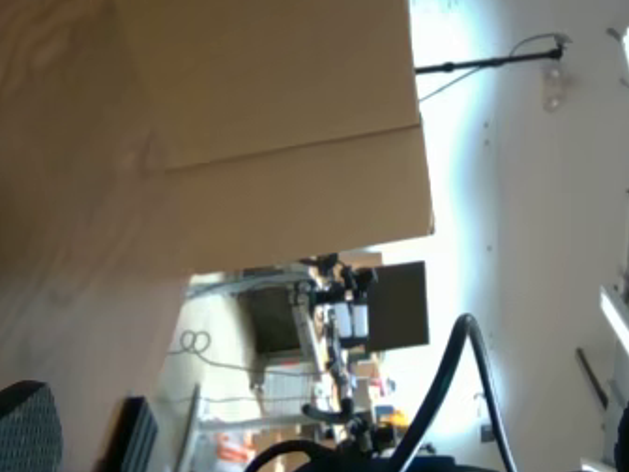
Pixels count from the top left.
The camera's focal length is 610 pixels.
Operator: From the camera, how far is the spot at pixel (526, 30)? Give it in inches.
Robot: 133.3 inches.
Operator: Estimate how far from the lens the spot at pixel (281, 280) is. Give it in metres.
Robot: 2.720 metres.
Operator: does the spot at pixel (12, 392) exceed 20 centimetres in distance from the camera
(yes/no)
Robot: No.
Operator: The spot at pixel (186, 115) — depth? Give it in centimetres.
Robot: 92.2 centimetres.
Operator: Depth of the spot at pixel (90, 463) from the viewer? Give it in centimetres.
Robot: 64.8 centimetres.
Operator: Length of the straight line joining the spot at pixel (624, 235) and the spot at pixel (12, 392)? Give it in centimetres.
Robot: 440.8 centimetres.
